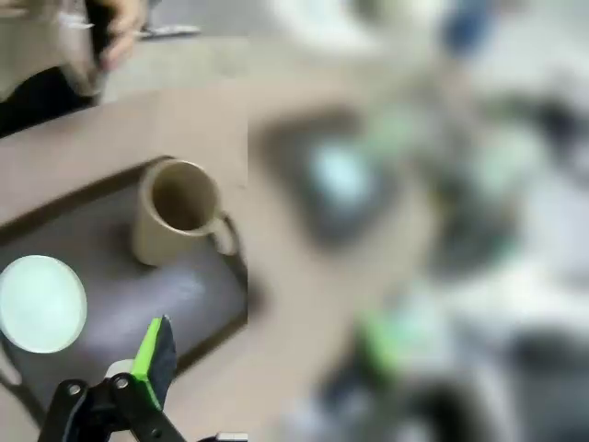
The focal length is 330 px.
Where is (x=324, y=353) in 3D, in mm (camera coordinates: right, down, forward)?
(65, 222, 564)

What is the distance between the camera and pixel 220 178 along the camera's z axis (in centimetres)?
57.8

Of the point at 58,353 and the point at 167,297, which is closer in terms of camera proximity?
the point at 58,353

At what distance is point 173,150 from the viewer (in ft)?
1.784

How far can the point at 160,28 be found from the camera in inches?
69.06

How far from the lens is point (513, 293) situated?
72.6cm

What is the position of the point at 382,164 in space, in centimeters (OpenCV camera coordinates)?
(26.2, -17.6, 88.9)

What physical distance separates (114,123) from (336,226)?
1.554ft

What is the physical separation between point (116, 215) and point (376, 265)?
0.538 meters

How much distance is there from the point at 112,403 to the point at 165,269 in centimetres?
39.3

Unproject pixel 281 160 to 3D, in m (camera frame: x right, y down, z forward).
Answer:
(-0.013, -0.138, 0.674)

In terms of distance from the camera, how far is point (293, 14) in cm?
101.0

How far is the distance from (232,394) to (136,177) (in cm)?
35.9

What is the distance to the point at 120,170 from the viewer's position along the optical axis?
475 millimetres

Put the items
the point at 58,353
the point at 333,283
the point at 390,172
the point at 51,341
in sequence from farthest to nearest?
the point at 390,172 > the point at 333,283 > the point at 58,353 > the point at 51,341

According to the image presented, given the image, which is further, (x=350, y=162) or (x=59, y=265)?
(x=350, y=162)

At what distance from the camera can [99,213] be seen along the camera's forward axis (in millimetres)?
434

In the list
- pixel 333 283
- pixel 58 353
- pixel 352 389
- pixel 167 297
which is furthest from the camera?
pixel 352 389

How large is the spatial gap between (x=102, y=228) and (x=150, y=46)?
70.59 inches

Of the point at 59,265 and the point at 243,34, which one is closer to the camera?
the point at 59,265

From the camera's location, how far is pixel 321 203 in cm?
69.2

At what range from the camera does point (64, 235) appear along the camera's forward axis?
0.393m

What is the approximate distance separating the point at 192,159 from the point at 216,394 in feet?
1.265
